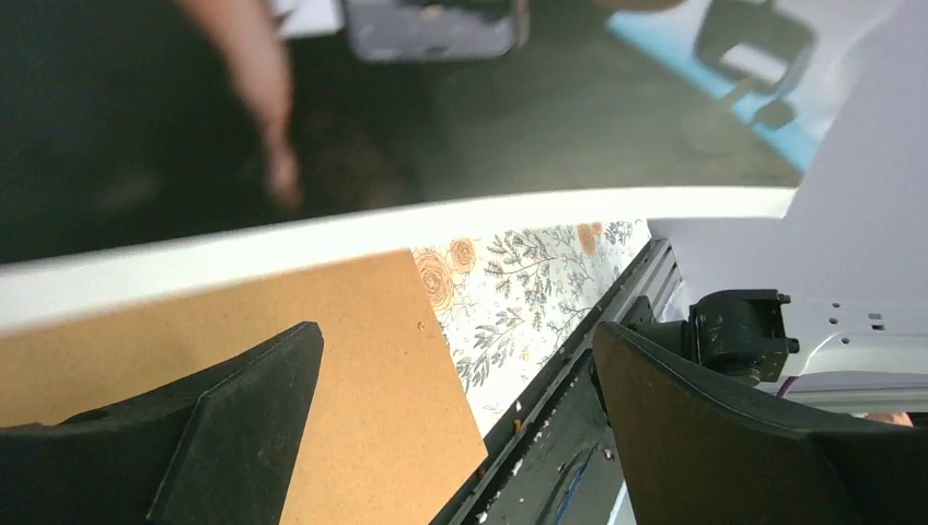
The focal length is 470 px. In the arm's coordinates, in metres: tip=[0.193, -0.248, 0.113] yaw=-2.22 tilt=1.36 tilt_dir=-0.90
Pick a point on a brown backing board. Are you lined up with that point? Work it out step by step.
Brown backing board: at (391, 451)
Going straight down, the gripper lands at: (284, 362)
Error right in the image ≈ 0.066 m
Error up in the image ≈ -0.037 m
Image right, in the arm's axes = (cos(yaw), sin(yaw)) = (cos(-2.22), sin(-2.22)) = (-0.605, -0.797)
Image up, in the arm's axes = (-sin(yaw), cos(yaw)) = (0.797, -0.605)
Move = error right * image right + error up * image up = 0.066 * (-0.605, -0.797) + (-0.037) * (0.797, -0.605) = (-0.069, -0.030) m
Goal = tip + move = (0.193, -0.248) + (-0.069, -0.030) = (0.124, -0.278) m
Length of the move = sqrt((-0.069)^2 + (-0.030)^2) = 0.075 m
Lined up (within 0.02 m)? 0.075 >= 0.02, so no
